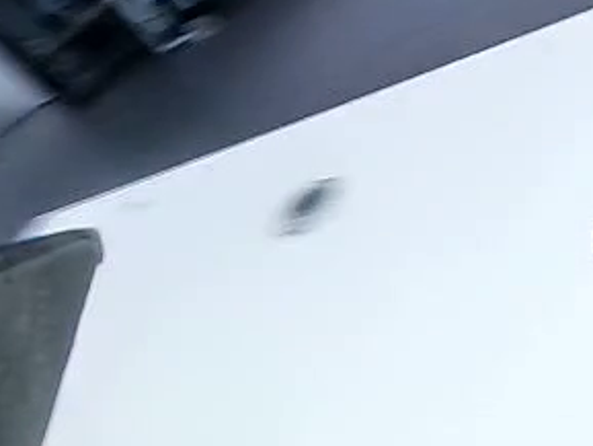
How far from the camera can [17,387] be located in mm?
83

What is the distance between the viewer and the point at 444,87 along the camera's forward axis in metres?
0.472

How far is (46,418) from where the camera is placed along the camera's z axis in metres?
0.092

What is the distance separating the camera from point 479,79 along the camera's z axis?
1.458 feet
